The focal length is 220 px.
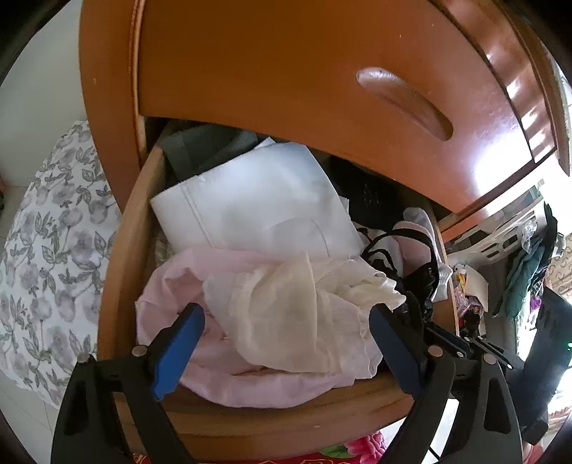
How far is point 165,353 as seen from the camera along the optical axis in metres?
0.069

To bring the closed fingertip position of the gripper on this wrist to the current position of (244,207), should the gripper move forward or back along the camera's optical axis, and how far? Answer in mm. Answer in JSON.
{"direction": "forward", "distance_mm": 32}

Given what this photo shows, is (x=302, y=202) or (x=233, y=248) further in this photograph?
(x=302, y=202)

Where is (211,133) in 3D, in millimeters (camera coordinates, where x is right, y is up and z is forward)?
(-58, 88, 150)

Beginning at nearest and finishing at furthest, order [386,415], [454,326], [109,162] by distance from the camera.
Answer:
[386,415], [109,162], [454,326]

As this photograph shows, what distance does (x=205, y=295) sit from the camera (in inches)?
3.94

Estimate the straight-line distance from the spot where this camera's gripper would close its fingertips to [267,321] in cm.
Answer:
2.6

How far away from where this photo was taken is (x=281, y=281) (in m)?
0.114

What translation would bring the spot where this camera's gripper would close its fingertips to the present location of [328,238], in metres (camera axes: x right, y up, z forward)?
(0.035, 0.040, 0.044)

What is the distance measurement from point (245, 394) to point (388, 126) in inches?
7.74

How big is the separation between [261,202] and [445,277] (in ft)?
0.748

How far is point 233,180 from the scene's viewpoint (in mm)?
153

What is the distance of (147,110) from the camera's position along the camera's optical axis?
11.1 cm

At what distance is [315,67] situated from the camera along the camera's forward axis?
0.315 ft

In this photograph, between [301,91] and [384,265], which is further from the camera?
[384,265]

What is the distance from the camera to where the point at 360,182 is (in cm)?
29.1

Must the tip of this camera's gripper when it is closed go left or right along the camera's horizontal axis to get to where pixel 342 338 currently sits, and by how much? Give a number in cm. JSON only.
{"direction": "right", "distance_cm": 3.2}

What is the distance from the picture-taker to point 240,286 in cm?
10.2

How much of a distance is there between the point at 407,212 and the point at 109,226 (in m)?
0.495

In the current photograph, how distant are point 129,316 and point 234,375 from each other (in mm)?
84

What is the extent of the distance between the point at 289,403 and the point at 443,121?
0.223m

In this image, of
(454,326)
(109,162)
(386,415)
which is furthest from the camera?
(454,326)

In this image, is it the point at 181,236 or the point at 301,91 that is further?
the point at 181,236

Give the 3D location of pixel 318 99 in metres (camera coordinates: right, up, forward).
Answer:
(0.021, 0.094, 0.117)

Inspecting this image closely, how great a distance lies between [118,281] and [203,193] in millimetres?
85

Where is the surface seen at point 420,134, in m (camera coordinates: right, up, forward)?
(0.107, 0.088, 0.133)

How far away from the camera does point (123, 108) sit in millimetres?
97
